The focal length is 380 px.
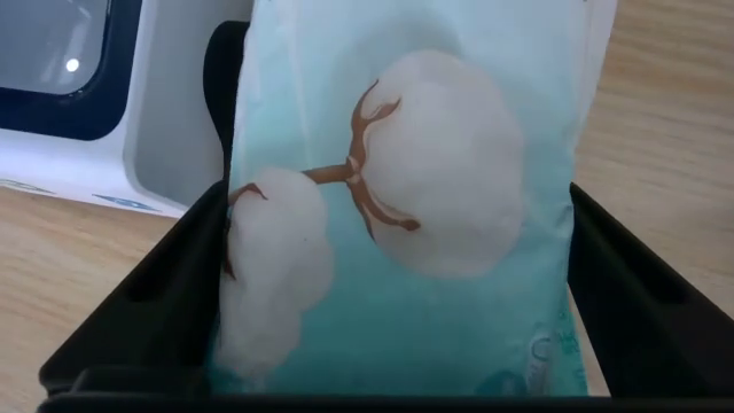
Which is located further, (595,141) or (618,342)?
(595,141)

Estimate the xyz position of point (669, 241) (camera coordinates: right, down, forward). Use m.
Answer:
(0.115, 0.013, 0.142)

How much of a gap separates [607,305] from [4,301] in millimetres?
225

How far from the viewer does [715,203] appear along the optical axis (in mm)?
142

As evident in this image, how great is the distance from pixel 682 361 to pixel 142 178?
0.135 m

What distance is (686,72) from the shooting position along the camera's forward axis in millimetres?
149

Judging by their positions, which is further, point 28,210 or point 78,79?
point 28,210

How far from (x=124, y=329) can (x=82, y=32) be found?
0.086 m

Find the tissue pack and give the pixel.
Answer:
[436,149]

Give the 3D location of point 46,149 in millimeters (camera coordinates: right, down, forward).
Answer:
(-90, -16, 104)

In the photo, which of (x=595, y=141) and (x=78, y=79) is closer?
(x=78, y=79)

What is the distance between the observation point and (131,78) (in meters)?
0.102

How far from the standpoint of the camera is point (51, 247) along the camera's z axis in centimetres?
16.0

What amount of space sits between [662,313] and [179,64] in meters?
0.141

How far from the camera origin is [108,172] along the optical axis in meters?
0.103

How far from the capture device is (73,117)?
0.339 ft

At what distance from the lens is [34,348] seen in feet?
0.508

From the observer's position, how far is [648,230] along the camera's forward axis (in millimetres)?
142
